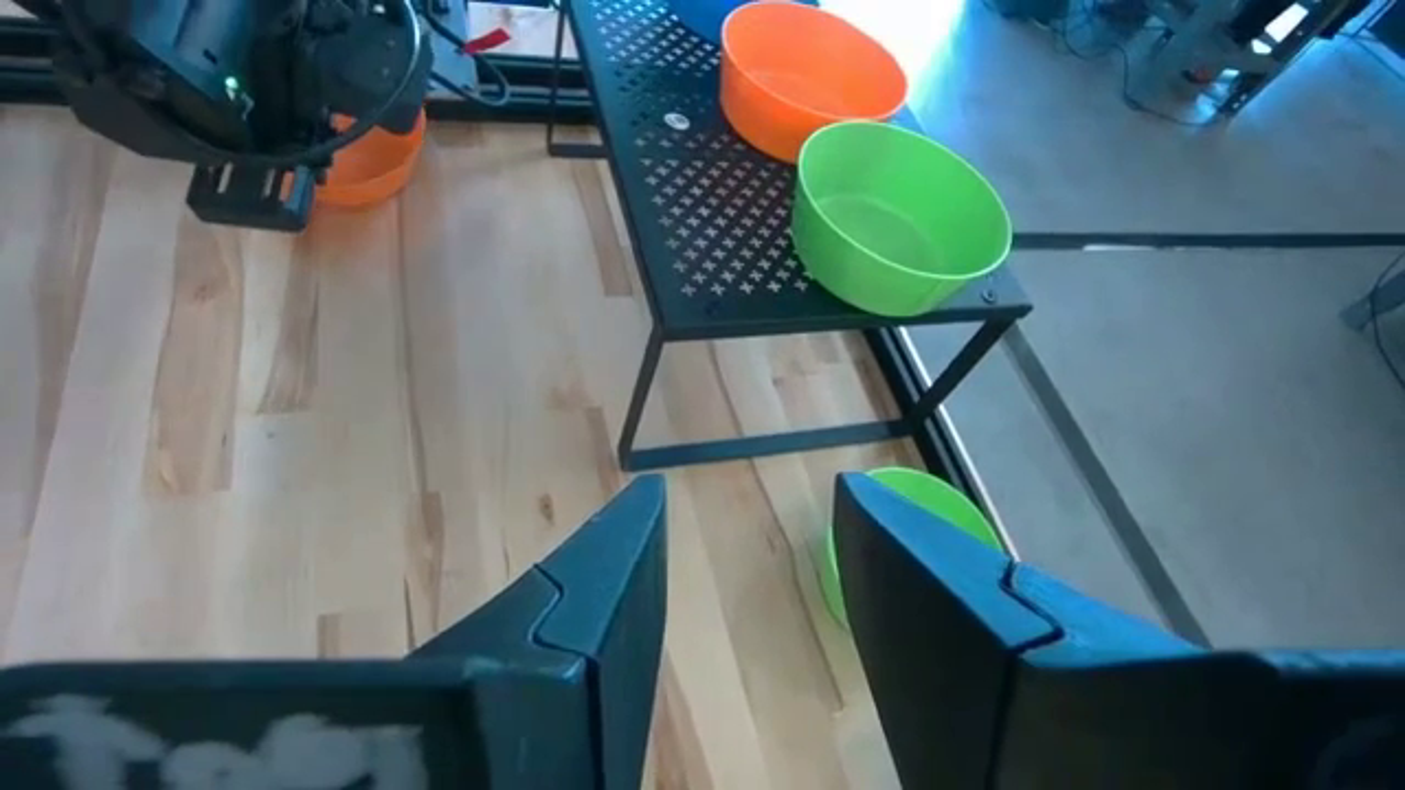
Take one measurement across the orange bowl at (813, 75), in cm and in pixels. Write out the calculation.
Real size ~ 11.5 cm
Endpoints: (721, 82), (905, 82)
Apparent size = 905 - 721 = 184 px
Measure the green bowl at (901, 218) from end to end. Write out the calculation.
Real size ~ 11.5 cm
Endpoints: (793, 210), (1010, 230)
Apparent size = sqrt((1010 - 793)**2 + (230 - 210)**2) = 218 px
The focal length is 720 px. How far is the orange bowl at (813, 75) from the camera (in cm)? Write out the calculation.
Distance from the camera = focal length * real size / apparent size = 720 * 11.5 / 184 = 45.0 cm
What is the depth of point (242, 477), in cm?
40.3
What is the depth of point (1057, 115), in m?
2.760
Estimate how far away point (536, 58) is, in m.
0.660
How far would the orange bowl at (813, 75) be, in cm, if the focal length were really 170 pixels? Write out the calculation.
Distance from the camera = focal length * real size / apparent size = 170 * 11.5 / 184 = 10.6 cm
